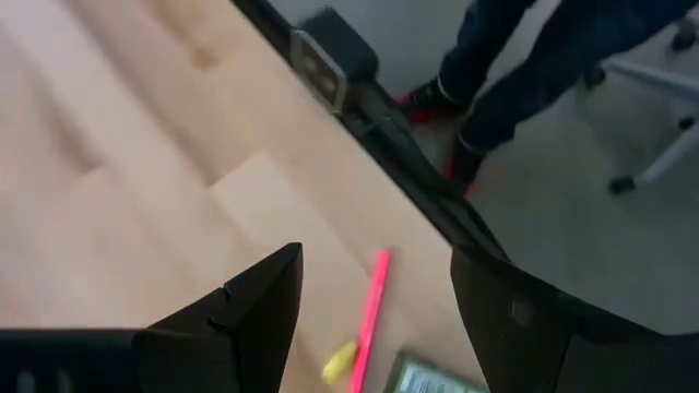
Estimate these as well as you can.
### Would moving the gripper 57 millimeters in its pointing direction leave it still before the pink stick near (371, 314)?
yes

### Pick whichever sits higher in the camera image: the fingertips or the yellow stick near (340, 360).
the fingertips

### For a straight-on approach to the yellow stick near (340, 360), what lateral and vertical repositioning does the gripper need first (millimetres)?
left: 17 millimeters and down: 105 millimeters

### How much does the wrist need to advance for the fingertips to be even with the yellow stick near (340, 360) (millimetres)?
66 millimeters

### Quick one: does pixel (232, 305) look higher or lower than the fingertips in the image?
lower

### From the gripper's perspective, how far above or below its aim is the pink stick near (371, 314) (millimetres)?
down: 84 millimeters

